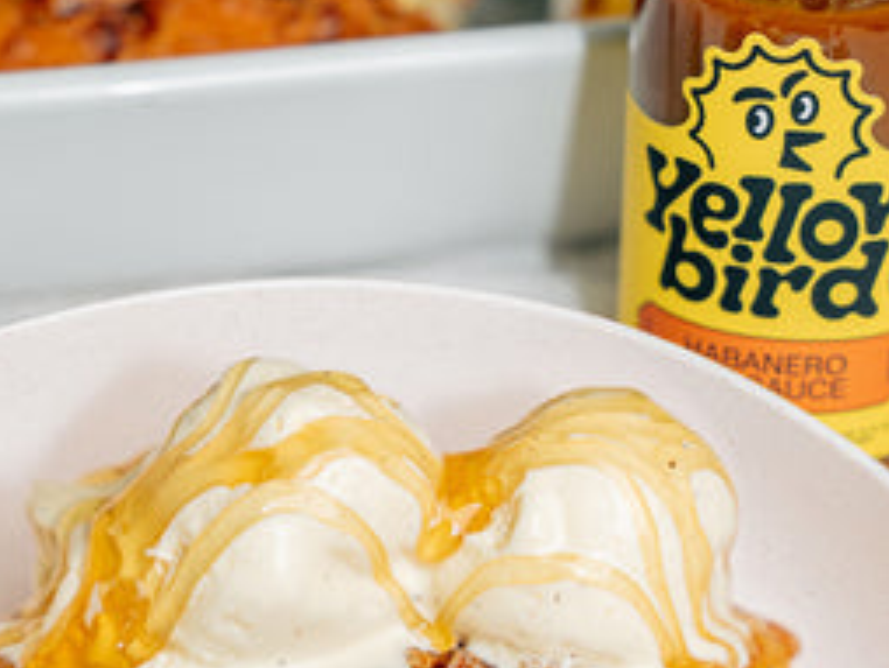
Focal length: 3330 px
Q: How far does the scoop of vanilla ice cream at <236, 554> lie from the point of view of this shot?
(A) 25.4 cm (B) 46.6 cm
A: (B)
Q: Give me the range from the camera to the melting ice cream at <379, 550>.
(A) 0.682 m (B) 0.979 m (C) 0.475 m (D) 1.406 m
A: (C)
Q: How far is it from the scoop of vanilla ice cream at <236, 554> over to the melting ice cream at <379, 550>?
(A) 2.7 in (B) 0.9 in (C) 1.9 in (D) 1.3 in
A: (B)
